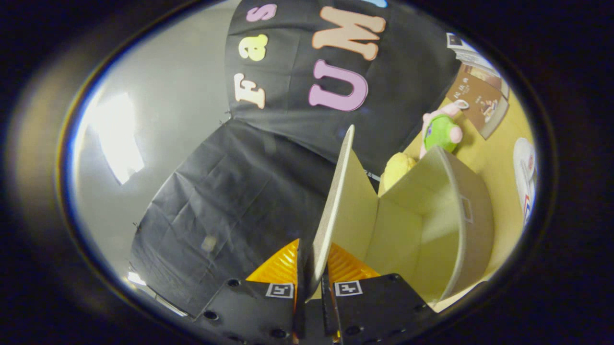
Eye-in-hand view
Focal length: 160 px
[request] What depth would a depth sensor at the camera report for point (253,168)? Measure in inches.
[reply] about 34.9 inches
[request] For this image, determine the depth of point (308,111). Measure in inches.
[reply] about 33.0 inches
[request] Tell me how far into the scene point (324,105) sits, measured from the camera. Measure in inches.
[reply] about 30.2 inches
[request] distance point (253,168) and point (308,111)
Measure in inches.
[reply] about 19.7 inches
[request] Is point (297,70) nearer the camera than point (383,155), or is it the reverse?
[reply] point (297,70)
